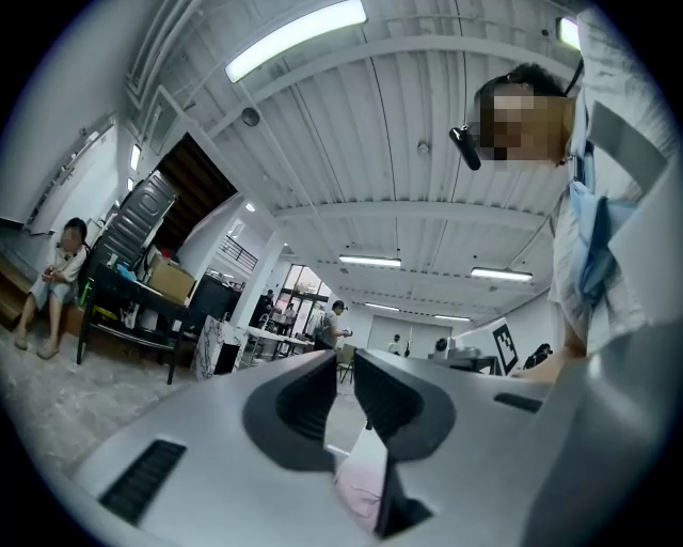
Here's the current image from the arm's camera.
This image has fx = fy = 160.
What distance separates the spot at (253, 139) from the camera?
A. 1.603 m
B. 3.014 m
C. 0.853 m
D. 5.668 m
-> A.
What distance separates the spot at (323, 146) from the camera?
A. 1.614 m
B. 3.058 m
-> A.
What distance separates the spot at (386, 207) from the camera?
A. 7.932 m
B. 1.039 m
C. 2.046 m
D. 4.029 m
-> C.
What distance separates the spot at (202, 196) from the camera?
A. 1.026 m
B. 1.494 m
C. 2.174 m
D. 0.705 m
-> C.
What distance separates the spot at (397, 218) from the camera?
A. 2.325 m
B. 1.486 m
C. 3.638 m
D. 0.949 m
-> A.
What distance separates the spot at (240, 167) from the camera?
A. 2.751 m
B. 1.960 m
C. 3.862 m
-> B.
